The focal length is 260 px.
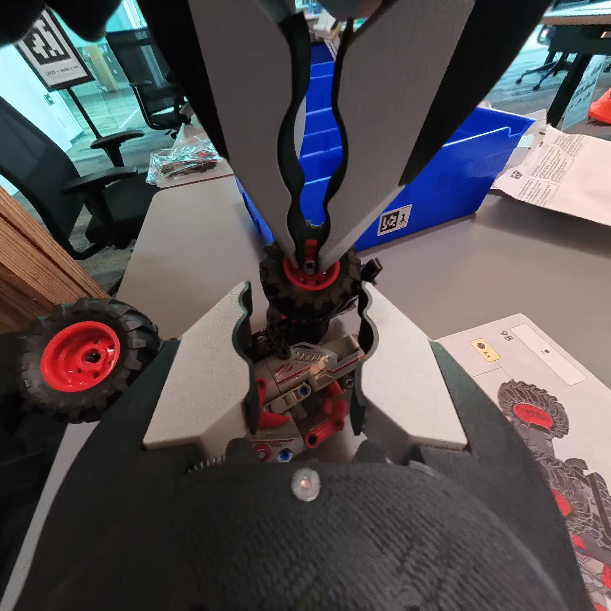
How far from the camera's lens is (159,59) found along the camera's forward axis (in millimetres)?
2243

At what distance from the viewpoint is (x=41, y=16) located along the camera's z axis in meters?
1.133

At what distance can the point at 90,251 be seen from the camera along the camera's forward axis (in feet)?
3.583

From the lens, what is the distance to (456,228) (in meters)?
0.326

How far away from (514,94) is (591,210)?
4.330 m

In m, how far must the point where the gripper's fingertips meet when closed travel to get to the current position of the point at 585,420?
0.206

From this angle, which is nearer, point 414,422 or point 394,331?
point 414,422

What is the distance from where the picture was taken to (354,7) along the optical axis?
7.9 cm

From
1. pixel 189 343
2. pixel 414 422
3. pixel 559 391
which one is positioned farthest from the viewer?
pixel 559 391

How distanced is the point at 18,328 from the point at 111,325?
76.4 centimetres

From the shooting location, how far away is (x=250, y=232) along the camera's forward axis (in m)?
0.369

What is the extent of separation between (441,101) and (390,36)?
1.9 centimetres

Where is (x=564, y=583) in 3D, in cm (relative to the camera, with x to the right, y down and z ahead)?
(4.2, 4.5, 4.1)

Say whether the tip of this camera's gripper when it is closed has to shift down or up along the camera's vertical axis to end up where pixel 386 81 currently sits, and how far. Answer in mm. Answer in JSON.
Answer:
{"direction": "up", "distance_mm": 42}

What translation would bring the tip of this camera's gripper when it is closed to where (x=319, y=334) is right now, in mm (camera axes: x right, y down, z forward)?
(9, 33, 14)

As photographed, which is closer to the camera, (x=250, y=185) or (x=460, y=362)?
(x=250, y=185)

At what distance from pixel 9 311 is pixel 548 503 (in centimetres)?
87.3

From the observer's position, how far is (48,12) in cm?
114.1

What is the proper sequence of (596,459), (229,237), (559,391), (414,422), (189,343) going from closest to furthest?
(414,422) → (189,343) → (596,459) → (559,391) → (229,237)

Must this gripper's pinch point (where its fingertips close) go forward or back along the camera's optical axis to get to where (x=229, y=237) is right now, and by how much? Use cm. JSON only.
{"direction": "forward", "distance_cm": 21.2}

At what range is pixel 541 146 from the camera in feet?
1.026

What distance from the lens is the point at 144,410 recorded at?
67mm

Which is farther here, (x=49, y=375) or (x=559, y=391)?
(x=559, y=391)

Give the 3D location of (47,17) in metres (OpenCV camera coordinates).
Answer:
(-1.152, -1.284, 1.145)

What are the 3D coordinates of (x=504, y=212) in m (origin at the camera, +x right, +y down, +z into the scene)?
(0.261, -0.122, 0.336)

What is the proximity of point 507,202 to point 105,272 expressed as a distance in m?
1.960

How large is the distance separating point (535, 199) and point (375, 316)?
31.5cm
